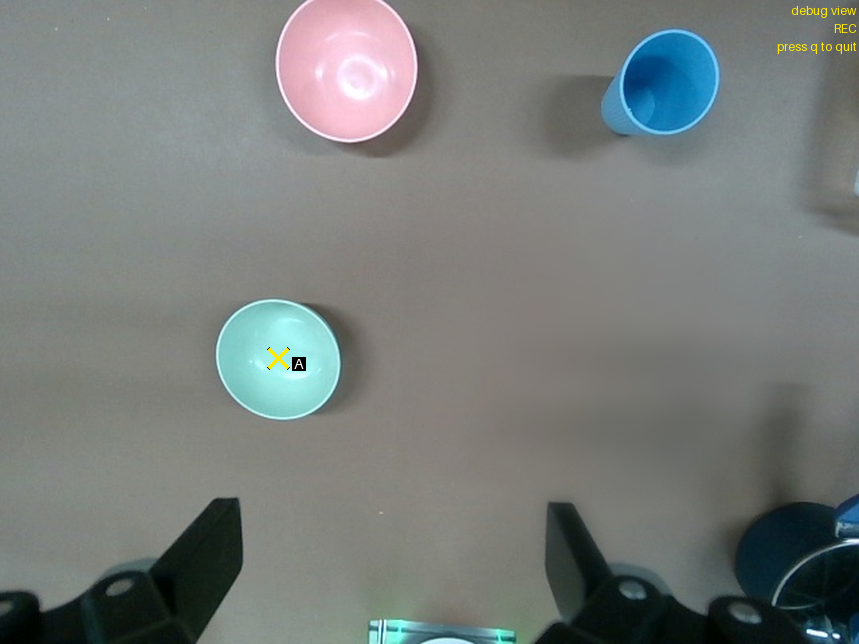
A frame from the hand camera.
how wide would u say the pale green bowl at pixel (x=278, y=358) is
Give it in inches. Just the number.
5.3

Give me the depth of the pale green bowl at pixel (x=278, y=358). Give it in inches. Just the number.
24.0

